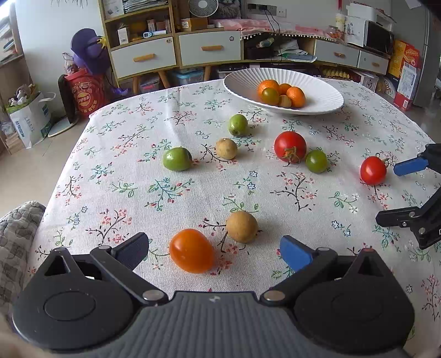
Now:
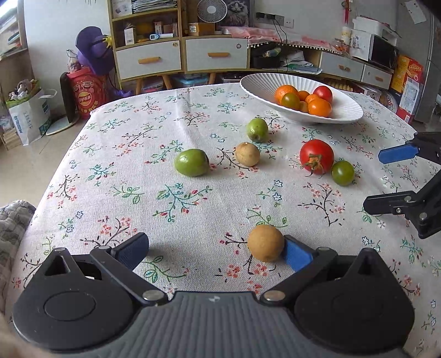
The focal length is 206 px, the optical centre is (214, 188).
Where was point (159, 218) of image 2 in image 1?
[149, 208]
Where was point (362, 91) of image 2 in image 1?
[359, 77]
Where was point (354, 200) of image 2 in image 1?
[327, 187]
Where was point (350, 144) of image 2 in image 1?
[331, 133]
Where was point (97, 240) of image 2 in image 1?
[99, 229]
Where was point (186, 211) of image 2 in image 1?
[172, 201]
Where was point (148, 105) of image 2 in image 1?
[142, 106]
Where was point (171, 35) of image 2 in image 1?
[164, 32]
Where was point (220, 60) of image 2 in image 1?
[214, 54]
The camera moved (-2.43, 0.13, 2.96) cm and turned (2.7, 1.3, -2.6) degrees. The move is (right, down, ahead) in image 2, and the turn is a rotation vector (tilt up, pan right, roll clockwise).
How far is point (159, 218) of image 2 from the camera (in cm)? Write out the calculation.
Same point in image 1: (149, 208)
Lens distortion: small
With the camera's turn undone = (149, 208) rotated by (-2.7, -1.3, 2.6) degrees = (142, 215)
Parallax in x = 142 - 159 = -17 px
Pixels from centre = 142 - 214 = -72 px
Depth = (focal length * move right - pixels from centre * move ahead) / parallax = (206 * (-2.43) - (-72) * 2.96) / (-17) = (-500.58 - (-213.12)) / (-17) = -287.46 / (-17) = 16.9 cm
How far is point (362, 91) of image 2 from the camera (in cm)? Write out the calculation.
Same point in image 1: (359, 77)
Lens distortion: too large to triangulate
Depth by eye ~ 124.8 cm
